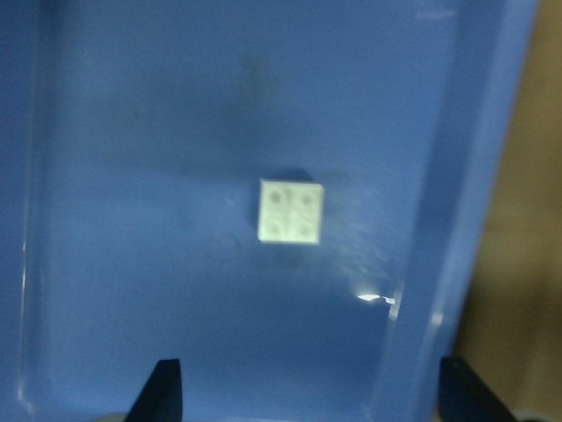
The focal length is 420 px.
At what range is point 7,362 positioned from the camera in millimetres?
252

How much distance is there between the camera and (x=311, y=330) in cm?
28.1

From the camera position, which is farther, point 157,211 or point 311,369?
point 311,369

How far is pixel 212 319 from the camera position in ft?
0.892

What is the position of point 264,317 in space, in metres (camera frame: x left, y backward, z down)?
(0.011, -0.275, 0.070)

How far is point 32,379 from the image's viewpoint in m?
0.265

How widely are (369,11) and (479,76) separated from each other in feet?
0.242

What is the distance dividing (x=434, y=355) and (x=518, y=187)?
0.407 ft

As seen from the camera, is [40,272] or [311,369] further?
[311,369]

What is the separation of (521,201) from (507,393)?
143mm

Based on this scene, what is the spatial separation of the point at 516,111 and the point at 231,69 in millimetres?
183

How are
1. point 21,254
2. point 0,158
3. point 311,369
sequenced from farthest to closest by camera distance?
point 311,369
point 21,254
point 0,158

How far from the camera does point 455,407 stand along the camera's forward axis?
5.20 inches

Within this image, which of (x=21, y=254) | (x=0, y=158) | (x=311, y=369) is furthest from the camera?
(x=311, y=369)

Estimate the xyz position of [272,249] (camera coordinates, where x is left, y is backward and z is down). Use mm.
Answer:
(5, -268, 24)

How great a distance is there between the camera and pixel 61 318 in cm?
26.1

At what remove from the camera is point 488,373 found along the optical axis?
303 millimetres

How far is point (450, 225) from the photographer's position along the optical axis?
242mm

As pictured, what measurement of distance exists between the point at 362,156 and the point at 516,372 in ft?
0.651

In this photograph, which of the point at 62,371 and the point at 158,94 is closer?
the point at 158,94

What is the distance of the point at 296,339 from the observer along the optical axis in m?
0.280

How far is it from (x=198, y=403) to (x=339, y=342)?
10.2 cm

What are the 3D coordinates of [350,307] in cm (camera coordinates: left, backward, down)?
(-4.6, -28.0, 6.4)
